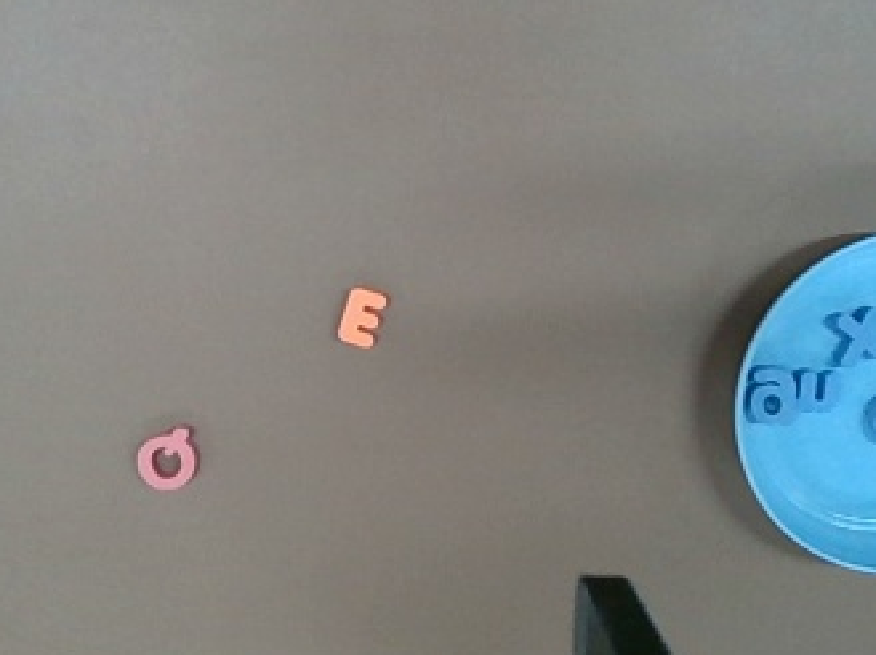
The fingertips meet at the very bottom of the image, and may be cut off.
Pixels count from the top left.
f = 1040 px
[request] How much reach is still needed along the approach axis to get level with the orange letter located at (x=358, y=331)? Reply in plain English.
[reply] Approx. 0.417 metres.
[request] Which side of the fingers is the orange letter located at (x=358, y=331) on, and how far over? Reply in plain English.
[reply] Maybe 0.021 metres right.
